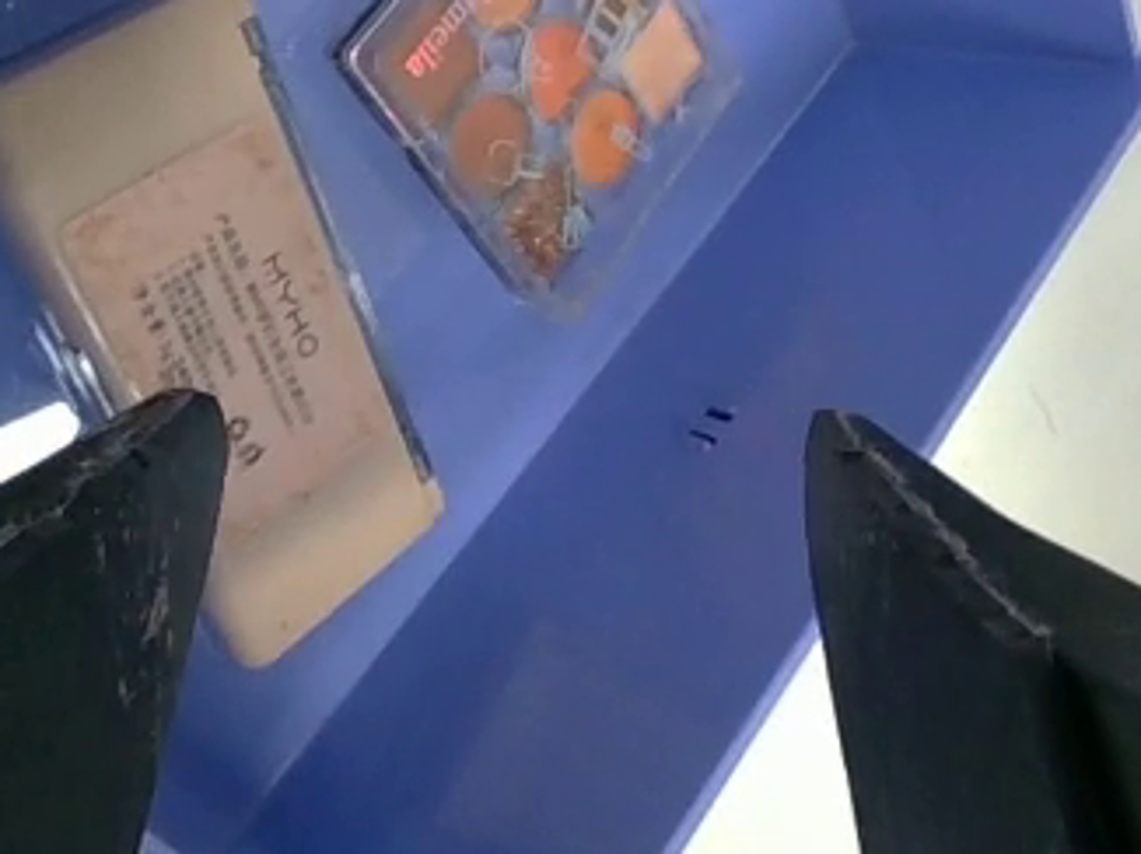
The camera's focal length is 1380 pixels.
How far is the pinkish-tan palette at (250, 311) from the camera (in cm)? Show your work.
Physical span: about 4.1 cm
Opposite edges: (103, 385), (341, 266)
Span in the image = sqrt((341 - 103)^2 + (385 - 266)^2) = 266 px
Depth = focal length * physical span / span in the image = 1380 * 4.1 / 266 = 21.3 cm
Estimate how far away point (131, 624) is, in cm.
12.1
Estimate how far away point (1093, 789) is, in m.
0.068
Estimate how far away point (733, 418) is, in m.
0.262
